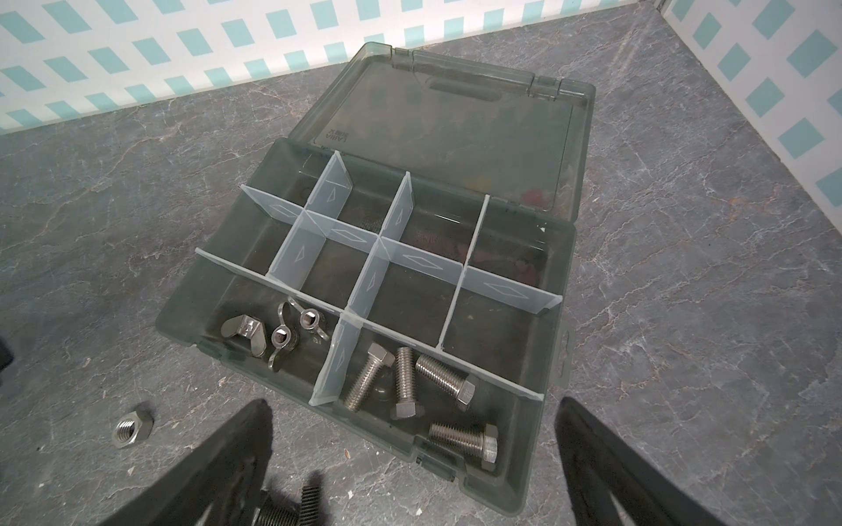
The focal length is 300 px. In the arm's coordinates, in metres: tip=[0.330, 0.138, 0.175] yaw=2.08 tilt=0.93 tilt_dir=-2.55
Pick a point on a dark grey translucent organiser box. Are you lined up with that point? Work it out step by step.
Dark grey translucent organiser box: at (501, 328)
Going straight down, the gripper lands at: (431, 411)
Offset right in the image ≈ 0.063 m
Offset up in the image ≈ 0.061 m
Image right, in the arm's axes = (cos(yaw), sin(yaw)) = (cos(2.08), sin(2.08)) = (-0.487, 0.873)
Image up, in the arm's axes = (-sin(yaw), cos(yaw)) = (-0.873, -0.487)
Move = offset right × image right + offset up × image up = 0.063 × (-0.487, 0.873) + 0.061 × (-0.873, -0.487) = (-0.084, 0.025) m
New position = tip + move = (0.330, 0.138) + (-0.084, 0.025) = (0.246, 0.163) m
Distance to move = √((-0.084)² + 0.025²) = 0.088 m
Lined up (within 0.02 m)? 0.088 ≥ 0.02, so no
